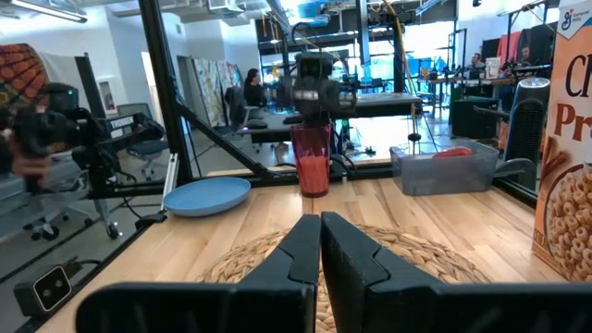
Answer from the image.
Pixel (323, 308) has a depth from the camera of 0.32 m.
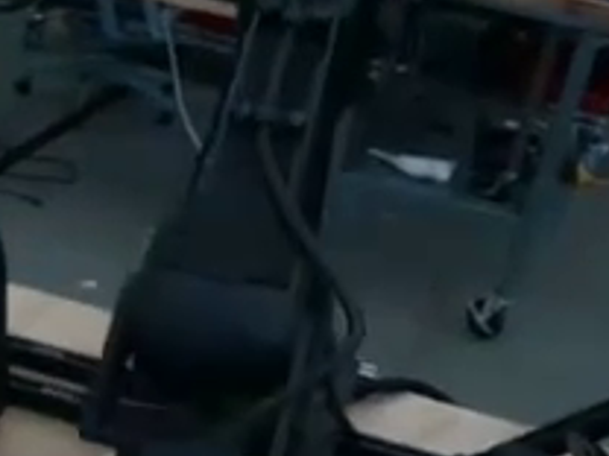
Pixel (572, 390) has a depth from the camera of 2.69 m.
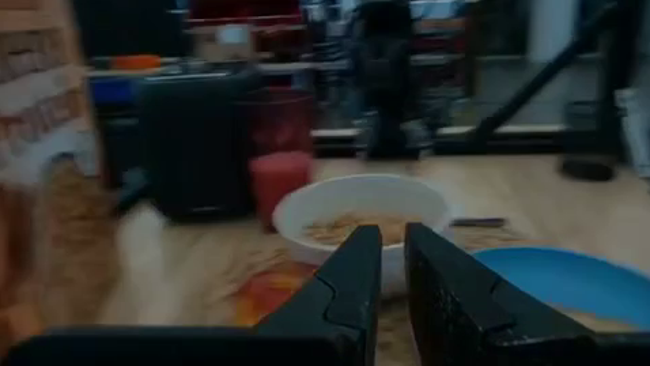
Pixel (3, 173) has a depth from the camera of 0.27 m.
